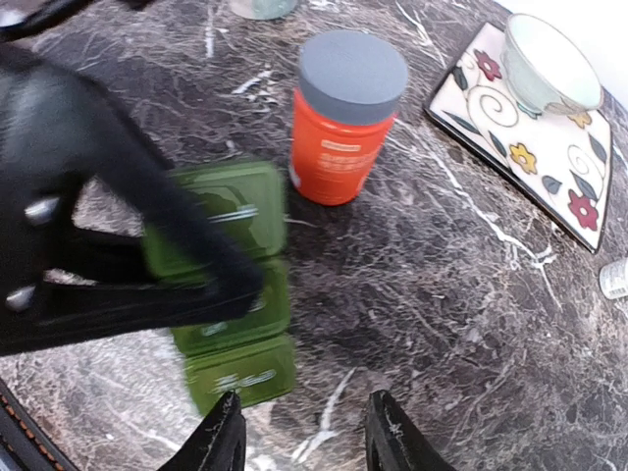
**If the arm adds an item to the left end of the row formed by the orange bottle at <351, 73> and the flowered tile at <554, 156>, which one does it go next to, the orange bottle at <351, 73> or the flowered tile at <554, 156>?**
the orange bottle

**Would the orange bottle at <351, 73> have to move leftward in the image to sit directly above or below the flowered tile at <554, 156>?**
no

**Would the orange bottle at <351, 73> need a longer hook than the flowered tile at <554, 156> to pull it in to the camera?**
no

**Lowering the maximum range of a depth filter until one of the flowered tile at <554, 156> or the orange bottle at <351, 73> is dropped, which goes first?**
the flowered tile

